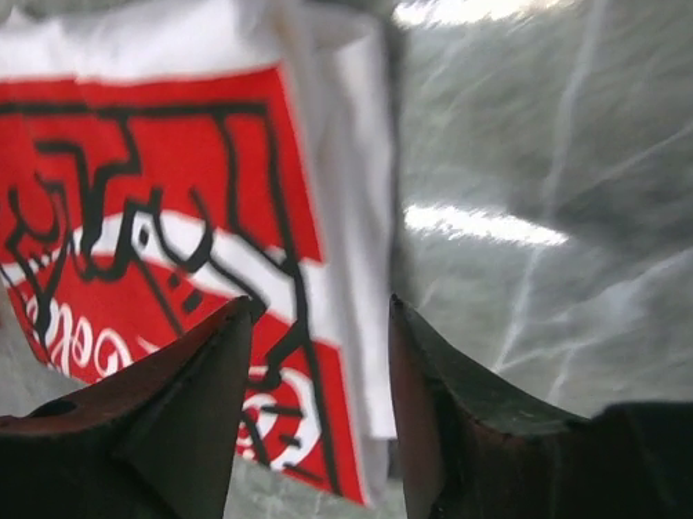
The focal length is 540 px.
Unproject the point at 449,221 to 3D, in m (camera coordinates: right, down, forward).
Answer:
(0.034, -0.013, 0.183)

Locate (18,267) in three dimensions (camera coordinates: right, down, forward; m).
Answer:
(-0.187, 0.004, 0.304)

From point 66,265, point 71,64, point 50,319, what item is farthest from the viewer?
point 50,319

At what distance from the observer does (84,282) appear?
26.7 cm

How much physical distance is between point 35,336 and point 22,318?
1.3cm

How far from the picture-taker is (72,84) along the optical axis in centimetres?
22.2

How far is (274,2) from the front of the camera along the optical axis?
14.9cm

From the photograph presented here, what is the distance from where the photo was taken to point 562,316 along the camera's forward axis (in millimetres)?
175

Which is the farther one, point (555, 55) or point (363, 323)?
point (363, 323)

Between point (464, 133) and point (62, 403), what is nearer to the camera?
point (62, 403)

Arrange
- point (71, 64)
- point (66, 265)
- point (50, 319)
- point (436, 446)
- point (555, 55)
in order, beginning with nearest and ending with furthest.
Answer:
point (436, 446), point (555, 55), point (71, 64), point (66, 265), point (50, 319)

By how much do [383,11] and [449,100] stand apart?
3.4 centimetres

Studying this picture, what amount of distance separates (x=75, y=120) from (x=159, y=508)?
20.3cm

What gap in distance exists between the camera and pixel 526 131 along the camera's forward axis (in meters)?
0.156

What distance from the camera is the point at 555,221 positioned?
163 mm

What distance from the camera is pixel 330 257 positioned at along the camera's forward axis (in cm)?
18.6

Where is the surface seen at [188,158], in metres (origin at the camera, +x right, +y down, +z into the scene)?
(-0.058, -0.037, 0.198)

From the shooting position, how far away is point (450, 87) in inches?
6.43

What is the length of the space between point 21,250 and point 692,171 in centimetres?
31.3

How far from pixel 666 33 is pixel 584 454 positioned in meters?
0.128

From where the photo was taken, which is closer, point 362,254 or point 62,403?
point 62,403

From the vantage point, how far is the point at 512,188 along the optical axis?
0.166 metres

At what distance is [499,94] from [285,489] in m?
0.254
